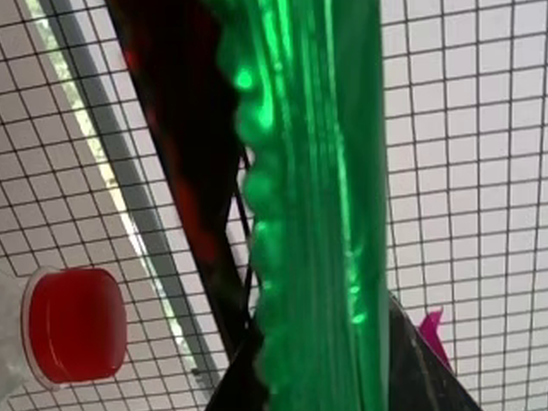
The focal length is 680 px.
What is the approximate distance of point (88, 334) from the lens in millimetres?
178

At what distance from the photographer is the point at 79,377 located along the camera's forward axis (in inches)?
7.03

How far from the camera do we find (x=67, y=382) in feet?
0.597

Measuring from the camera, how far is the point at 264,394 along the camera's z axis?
0.227ft
